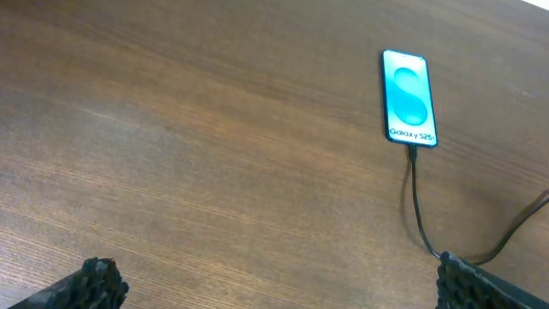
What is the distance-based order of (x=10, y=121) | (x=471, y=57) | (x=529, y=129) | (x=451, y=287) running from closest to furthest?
(x=451, y=287) → (x=10, y=121) → (x=529, y=129) → (x=471, y=57)

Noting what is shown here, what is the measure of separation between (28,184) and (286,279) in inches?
11.11

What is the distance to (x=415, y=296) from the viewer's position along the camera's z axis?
1.247 feet

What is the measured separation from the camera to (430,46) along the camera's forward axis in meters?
0.55

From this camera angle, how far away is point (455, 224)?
428 millimetres

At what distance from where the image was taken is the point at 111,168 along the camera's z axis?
14.43 inches

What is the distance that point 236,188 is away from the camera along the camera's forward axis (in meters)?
0.39

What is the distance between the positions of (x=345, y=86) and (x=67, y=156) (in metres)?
0.35

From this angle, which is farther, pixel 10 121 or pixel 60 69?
pixel 60 69

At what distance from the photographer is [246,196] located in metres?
0.39

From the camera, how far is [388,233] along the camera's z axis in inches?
15.90

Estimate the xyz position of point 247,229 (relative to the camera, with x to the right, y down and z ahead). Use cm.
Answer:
(-2.9, 8.3, 37.1)

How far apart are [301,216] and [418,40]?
0.37 m

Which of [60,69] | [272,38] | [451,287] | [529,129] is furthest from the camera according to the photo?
[529,129]

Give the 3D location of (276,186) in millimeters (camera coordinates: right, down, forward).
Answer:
(3, 37, 398)

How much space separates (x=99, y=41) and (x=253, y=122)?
0.714 feet

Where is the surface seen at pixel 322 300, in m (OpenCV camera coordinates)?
(0.051, 0.156, 0.358)

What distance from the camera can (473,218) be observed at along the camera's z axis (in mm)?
437

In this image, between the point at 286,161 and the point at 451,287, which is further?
the point at 286,161

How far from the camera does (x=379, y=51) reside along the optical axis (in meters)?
0.52

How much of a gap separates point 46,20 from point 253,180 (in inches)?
12.84

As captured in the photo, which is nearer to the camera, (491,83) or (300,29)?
(300,29)
